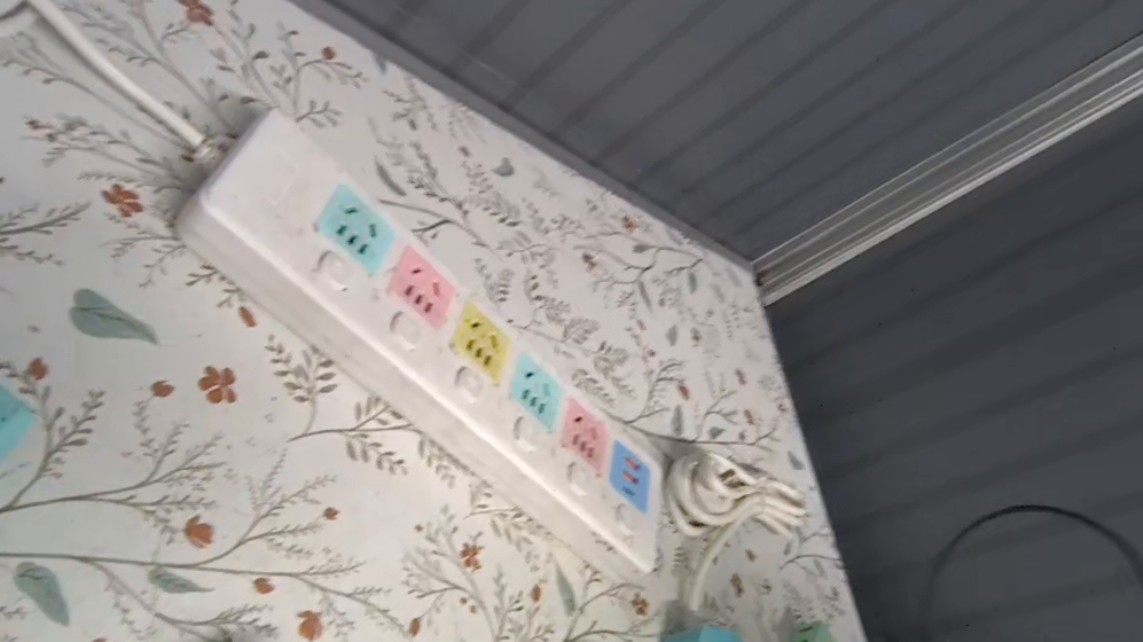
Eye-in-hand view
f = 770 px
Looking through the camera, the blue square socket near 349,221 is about 37.2 cm away.
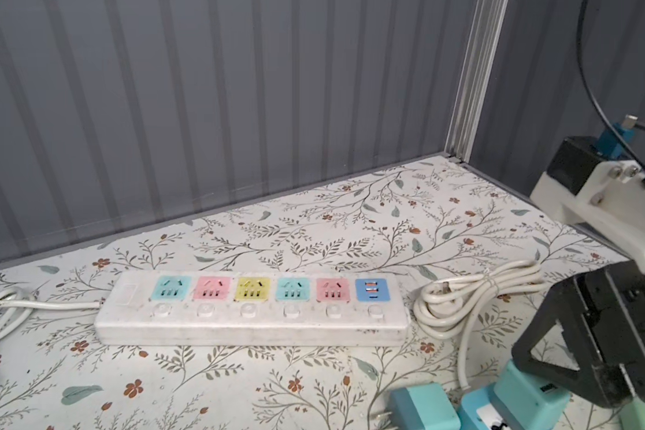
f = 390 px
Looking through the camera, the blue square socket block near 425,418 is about 30.4 cm away.
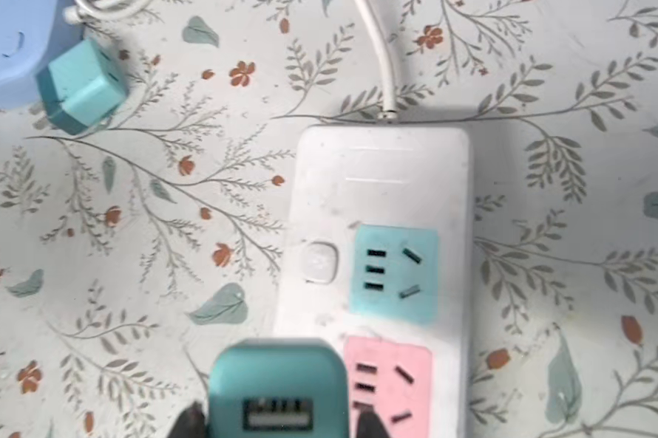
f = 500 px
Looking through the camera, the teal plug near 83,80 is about 30.3 cm away.
